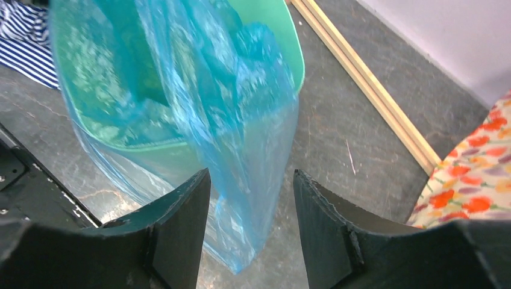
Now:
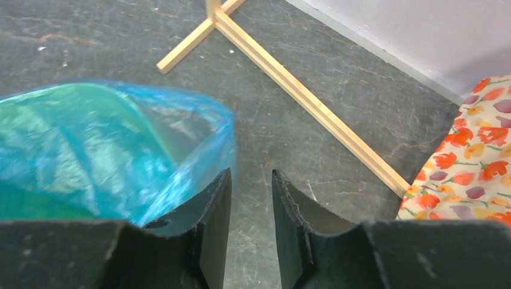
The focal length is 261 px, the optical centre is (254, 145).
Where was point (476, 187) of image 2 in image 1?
[508, 157]
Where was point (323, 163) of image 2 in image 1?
[362, 129]
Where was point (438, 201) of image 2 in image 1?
[469, 170]
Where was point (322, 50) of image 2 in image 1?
[375, 39]
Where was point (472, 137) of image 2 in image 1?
[506, 123]
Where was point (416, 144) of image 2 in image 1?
[449, 135]
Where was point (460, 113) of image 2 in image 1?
[495, 107]
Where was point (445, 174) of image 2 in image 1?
[477, 151]
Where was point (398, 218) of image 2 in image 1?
[426, 186]
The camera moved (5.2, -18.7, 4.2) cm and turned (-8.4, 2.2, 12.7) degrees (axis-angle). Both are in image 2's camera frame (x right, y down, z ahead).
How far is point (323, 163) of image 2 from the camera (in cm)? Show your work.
In image 1: (362, 129)
Lens distortion: small
With the camera's turn undone = (362, 129) rotated by (8.4, -2.2, -12.7) degrees = (343, 68)
Disparity in y = 68 - 163 = -95 px
Pixels from centre = 68 - 145 = -77 px
Depth = (focal length * move down - pixels from centre * move ahead) / disparity = (261 * (-18.7) - (-77) * 4.2) / (-95) = (-4880.7 - (-323.4)) / (-95) = -4557.3 / (-95) = 48.0 cm
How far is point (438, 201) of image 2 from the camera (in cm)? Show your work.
In image 1: (469, 170)
Lens distortion: small
With the camera's turn undone = (469, 170) rotated by (8.4, -2.2, -12.7) degrees = (451, 86)
Disparity in y = 86 - 201 = -115 px
Pixels from centre = 86 - 145 = -59 px
Depth = (focal length * move down - pixels from centre * move ahead) / disparity = (261 * (-18.7) - (-59) * 4.2) / (-115) = (-4880.7 - (-247.8)) / (-115) = -4632.9 / (-115) = 40.3 cm
